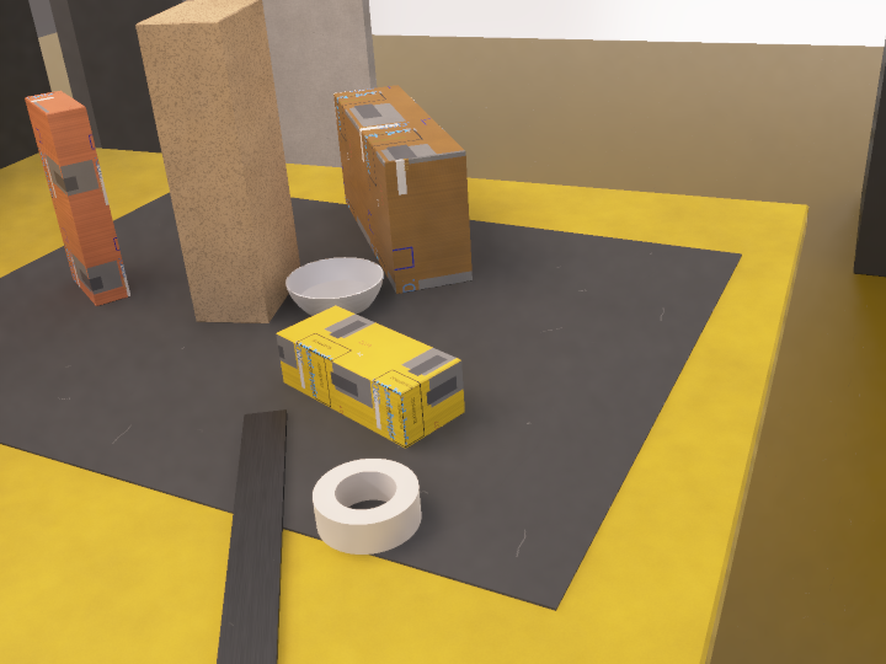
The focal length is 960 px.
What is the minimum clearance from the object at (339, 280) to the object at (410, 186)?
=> 0.3in
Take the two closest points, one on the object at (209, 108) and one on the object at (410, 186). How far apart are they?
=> 2.5in
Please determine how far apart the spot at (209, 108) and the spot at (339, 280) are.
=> 6.9in
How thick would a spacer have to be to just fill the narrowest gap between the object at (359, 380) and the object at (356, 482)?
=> 1.4in
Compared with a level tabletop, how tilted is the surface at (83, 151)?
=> 90°
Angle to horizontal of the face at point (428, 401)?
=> 90°
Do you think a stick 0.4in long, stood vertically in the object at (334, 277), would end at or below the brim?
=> yes
